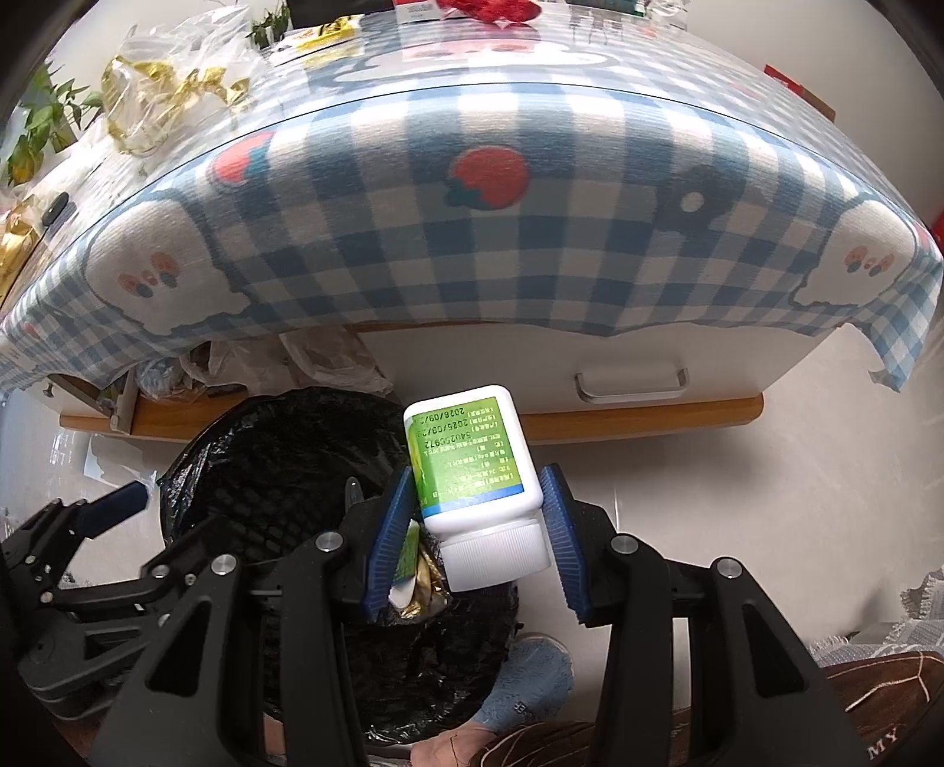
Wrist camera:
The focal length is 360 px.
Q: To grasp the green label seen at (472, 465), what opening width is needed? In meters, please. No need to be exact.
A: 0.03 meters
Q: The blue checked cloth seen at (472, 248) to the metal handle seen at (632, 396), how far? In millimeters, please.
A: 218 millimeters
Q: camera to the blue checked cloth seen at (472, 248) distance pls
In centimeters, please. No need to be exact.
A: 11 centimeters
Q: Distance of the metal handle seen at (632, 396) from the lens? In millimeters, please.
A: 283 millimeters
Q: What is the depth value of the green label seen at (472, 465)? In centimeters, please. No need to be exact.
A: 11 centimeters
